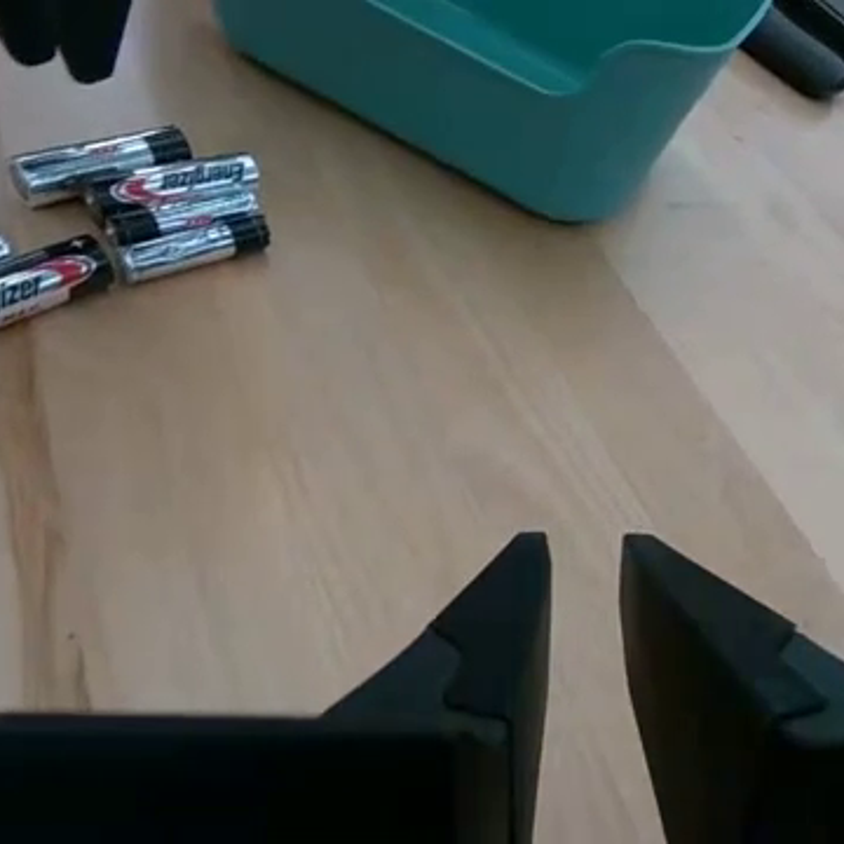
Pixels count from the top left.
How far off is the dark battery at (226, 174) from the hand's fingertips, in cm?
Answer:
18.5
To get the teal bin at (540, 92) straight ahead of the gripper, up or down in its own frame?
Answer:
up
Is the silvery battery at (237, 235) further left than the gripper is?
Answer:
yes
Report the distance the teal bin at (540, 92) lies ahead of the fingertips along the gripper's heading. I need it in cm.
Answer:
17.0
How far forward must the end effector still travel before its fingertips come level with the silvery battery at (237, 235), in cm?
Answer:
13.3
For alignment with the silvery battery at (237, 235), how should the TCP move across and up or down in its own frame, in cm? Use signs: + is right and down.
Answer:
(-9.3, -3.0)
